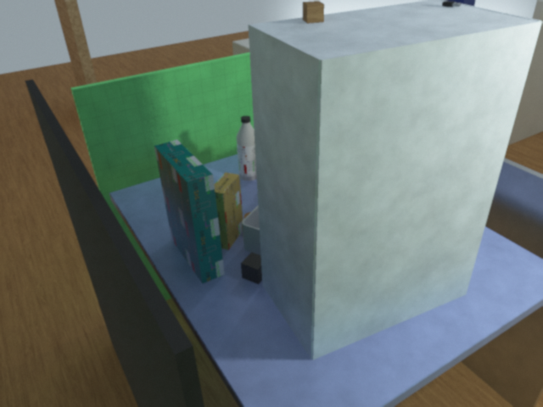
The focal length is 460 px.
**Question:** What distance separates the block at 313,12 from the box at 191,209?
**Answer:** That's roughly 46.6 centimeters.

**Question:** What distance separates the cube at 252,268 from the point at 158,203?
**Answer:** That's roughly 47.3 centimeters.

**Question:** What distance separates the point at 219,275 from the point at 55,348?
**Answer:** That's roughly 102.0 centimeters.

